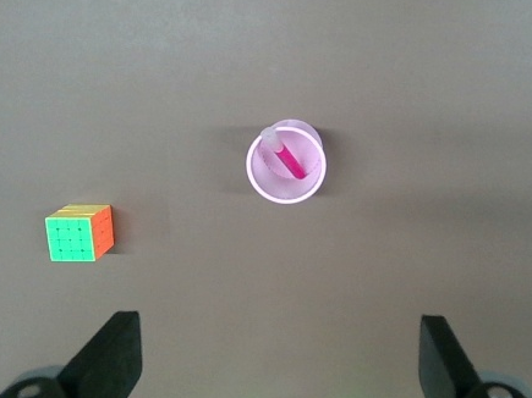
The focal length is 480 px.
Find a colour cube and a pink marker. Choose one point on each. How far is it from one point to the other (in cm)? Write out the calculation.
Colour cube: pixel (80, 232), depth ~ 60.5 cm
Pink marker: pixel (270, 136), depth ~ 53.1 cm
Difference across the image ~ 27.8 cm
Depth difference = 60.5 - 53.1 = 7.4 cm
Straight-line distance = sqrt(difference across the image**2 + depth difference**2) = sqrt(27.8**2 + 7.4**2) = 28.8 cm
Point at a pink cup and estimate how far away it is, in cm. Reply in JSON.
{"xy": [270, 177], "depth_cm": 60.7}
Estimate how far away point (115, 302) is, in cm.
68.9
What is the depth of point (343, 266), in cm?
66.4
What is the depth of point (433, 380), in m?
0.133
